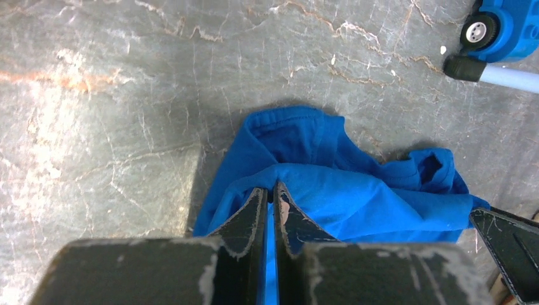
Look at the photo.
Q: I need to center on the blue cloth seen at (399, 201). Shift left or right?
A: right
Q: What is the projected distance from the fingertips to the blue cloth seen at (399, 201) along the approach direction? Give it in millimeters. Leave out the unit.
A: 17
